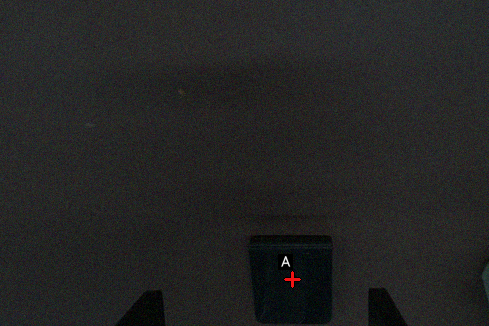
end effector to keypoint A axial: 12.2 centimetres
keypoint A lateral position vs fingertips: Right by 1.4 centimetres
